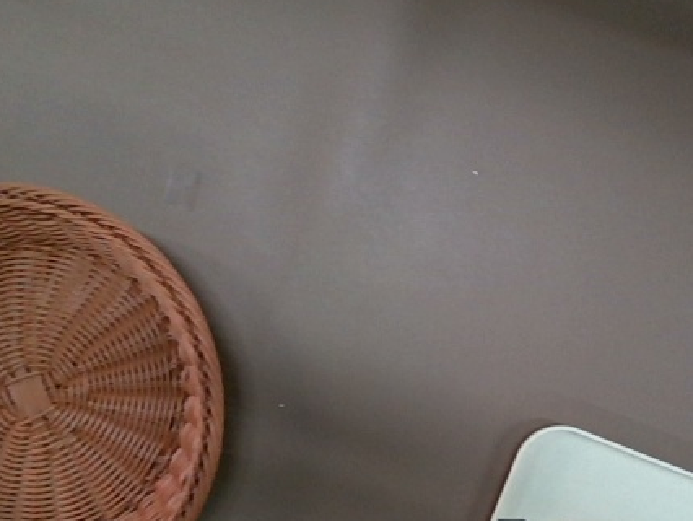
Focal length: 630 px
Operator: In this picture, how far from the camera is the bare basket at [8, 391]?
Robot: About 45.6 centimeters from the camera.
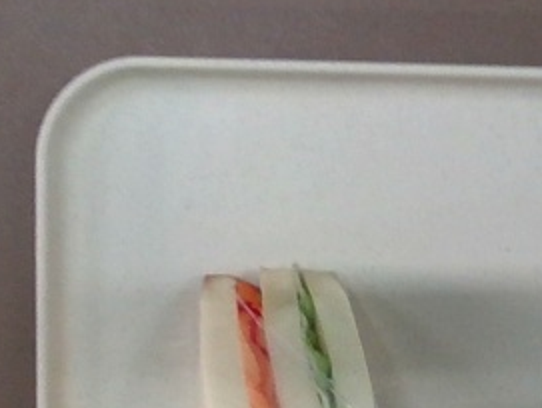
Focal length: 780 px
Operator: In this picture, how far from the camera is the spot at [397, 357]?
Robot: About 26.1 centimeters from the camera.
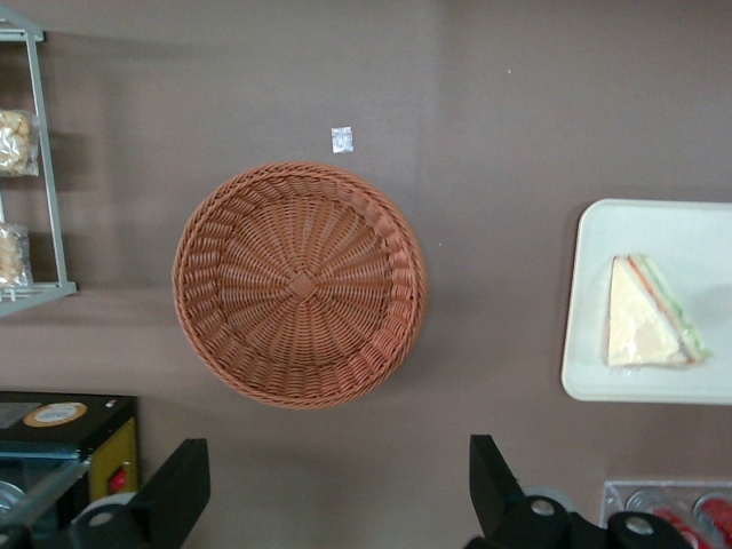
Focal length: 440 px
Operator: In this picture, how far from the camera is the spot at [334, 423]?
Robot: About 60.5 centimeters from the camera.
